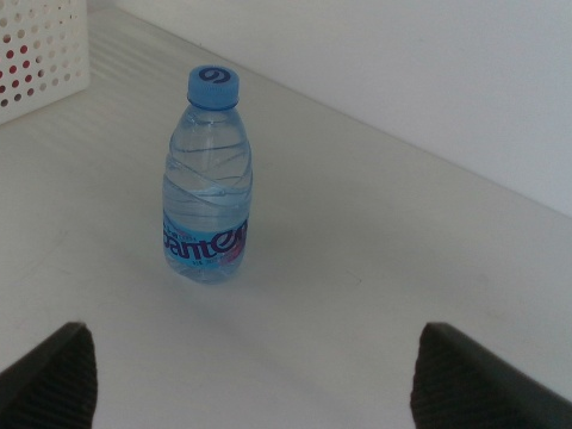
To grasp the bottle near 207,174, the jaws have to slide left.
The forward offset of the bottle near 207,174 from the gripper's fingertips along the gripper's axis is 0.232m.
